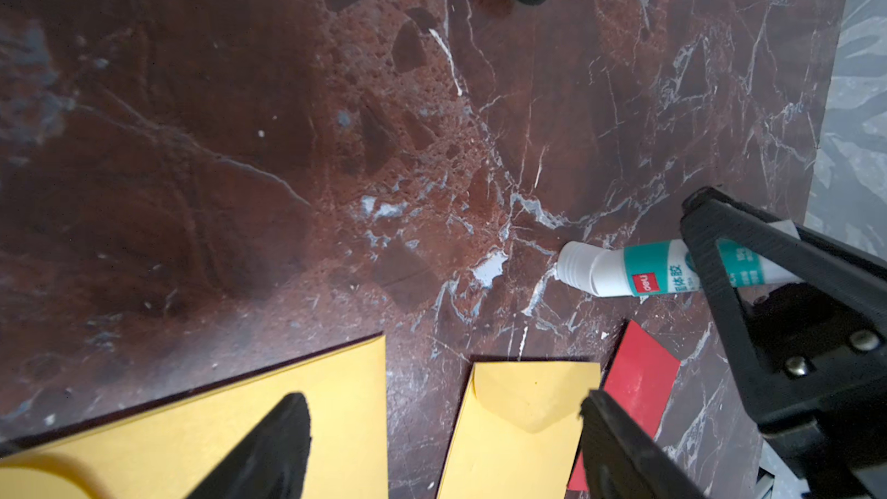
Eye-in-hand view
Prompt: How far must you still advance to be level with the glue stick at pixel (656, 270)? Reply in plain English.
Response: The approach-axis offset between the TCP and the glue stick at pixel (656, 270) is 3.1 in.

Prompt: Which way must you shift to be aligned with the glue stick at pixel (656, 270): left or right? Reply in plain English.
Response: To line up with the glue stick at pixel (656, 270), the gripper must shift right.

